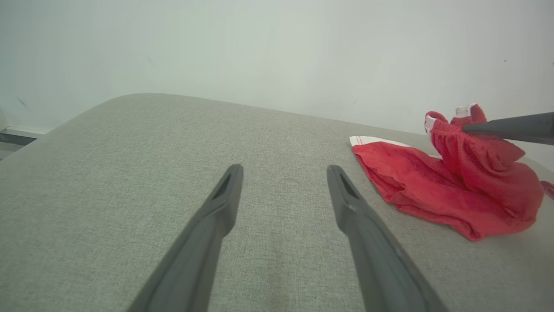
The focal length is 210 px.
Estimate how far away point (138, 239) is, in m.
0.177
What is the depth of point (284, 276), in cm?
17.3
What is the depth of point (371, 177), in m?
0.281
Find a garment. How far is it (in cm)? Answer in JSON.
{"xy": [454, 190], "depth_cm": 24.8}
